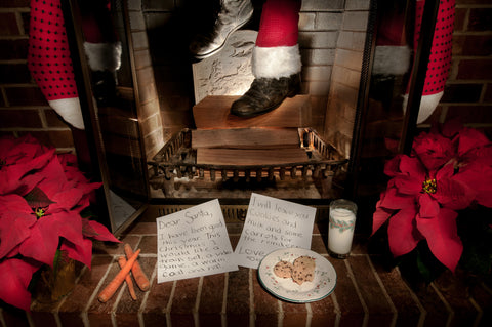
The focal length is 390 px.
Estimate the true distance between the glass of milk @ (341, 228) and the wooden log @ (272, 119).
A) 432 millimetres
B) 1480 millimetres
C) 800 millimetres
A) 432 millimetres
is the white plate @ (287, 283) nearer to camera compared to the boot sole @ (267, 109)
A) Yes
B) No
A) Yes
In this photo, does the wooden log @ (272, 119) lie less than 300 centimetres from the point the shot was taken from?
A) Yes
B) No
A) Yes
